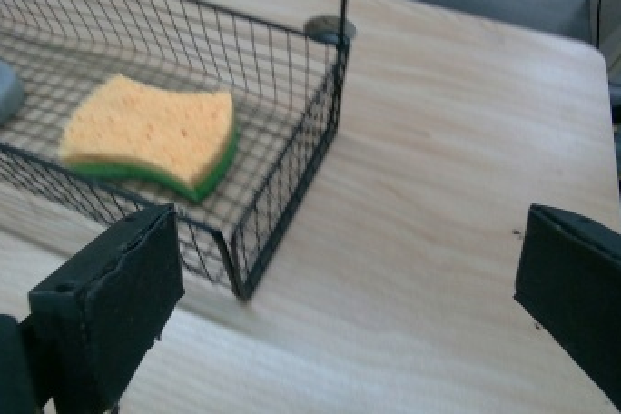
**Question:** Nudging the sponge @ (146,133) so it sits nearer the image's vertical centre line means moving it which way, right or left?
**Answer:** Right.

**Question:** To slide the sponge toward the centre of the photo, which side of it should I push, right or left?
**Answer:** Left.

